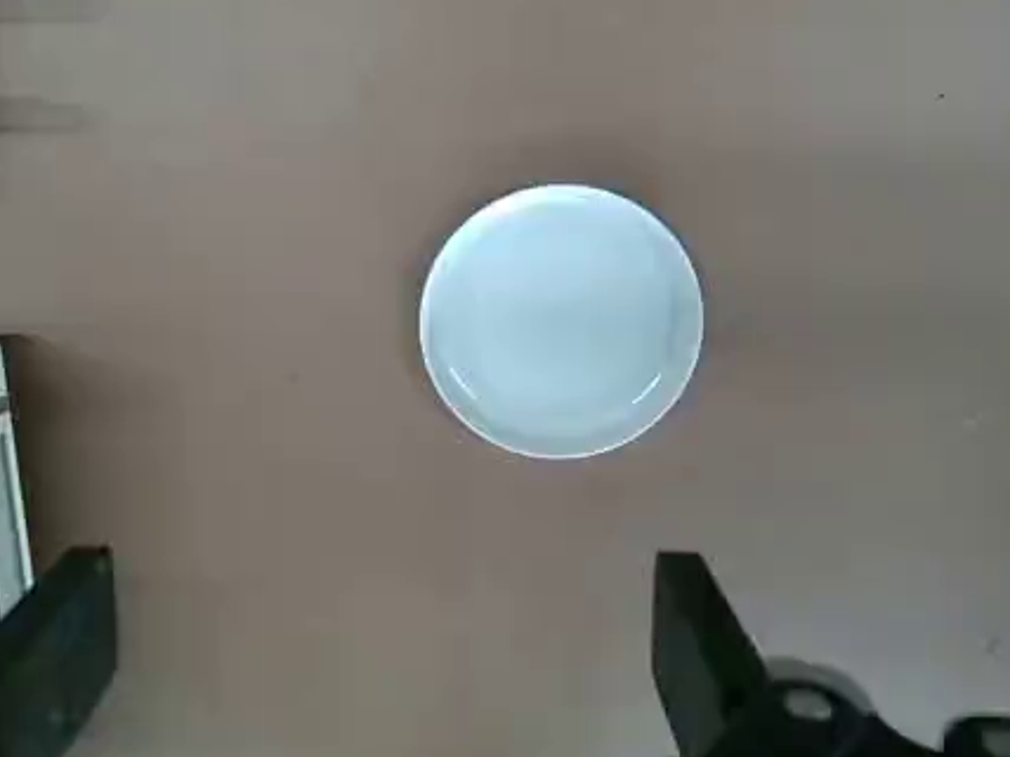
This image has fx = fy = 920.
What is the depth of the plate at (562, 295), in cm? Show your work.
True size ≈ 18.5 cm
Opposite edges: (421, 320), (702, 320)
Size in the image = 702 - 421 = 281 px
Distance = focal length * true size / size in the image = 920 * 18.5 / 281 = 60.6 cm
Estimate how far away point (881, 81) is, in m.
0.58
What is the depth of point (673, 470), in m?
0.64
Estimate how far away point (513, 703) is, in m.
0.68
